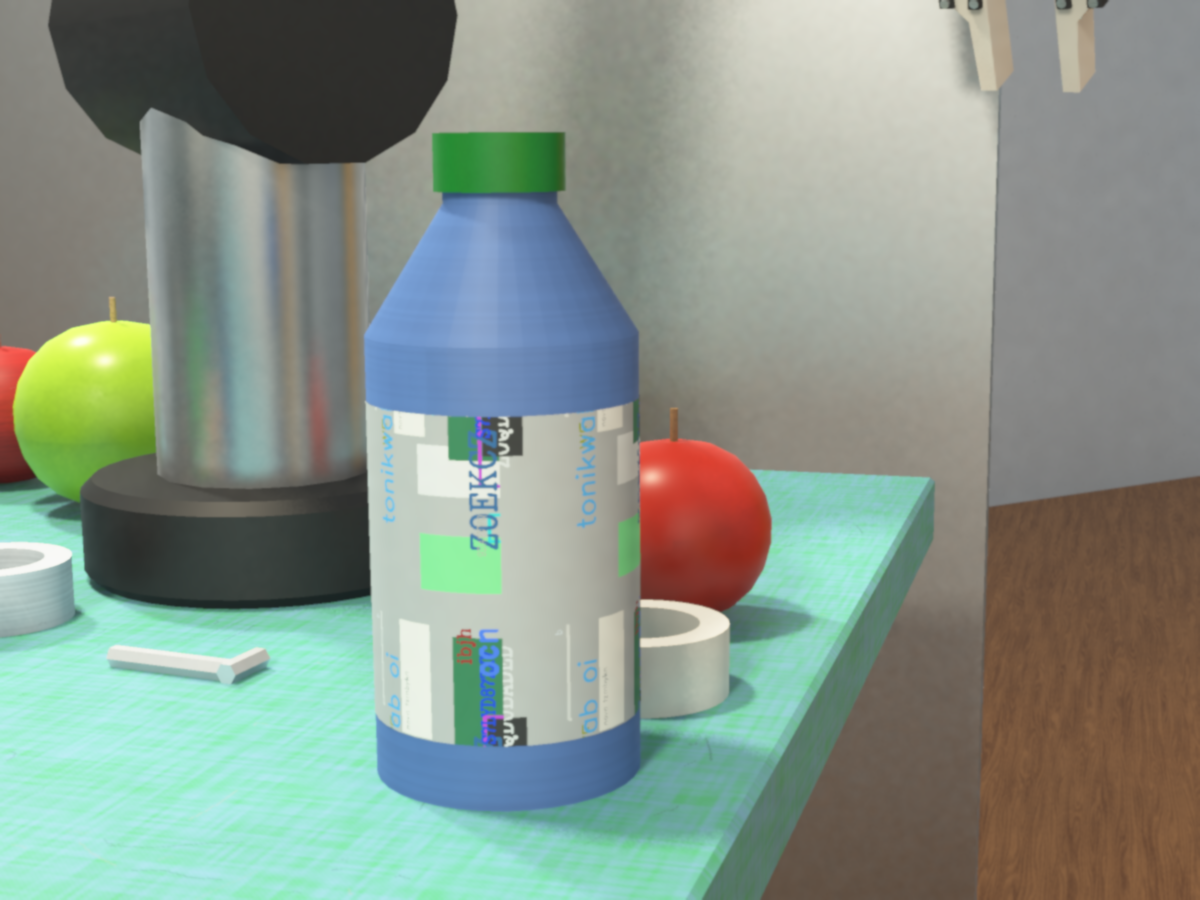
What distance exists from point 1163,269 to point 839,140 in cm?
384.3

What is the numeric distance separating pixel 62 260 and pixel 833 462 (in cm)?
49.9

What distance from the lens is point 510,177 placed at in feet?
1.255

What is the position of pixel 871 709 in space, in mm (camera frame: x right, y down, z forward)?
(155, 148, 1005)

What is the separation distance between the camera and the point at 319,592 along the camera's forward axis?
1.852 feet

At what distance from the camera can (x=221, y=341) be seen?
57.3 cm

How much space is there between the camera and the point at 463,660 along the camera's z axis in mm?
384

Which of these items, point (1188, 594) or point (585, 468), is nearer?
point (585, 468)

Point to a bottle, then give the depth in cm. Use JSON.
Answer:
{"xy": [504, 497], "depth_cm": 37.7}

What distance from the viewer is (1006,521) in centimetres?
417.6

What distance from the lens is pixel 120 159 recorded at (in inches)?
42.58

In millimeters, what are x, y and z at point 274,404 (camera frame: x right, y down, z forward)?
(-107, -15, 577)

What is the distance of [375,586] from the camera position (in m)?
0.401

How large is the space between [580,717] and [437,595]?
42mm

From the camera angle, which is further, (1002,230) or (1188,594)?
(1002,230)

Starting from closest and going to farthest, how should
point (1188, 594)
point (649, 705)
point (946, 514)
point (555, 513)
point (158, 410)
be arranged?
point (555, 513), point (649, 705), point (158, 410), point (946, 514), point (1188, 594)

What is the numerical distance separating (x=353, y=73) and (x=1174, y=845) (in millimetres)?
1963

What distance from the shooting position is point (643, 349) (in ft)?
3.306
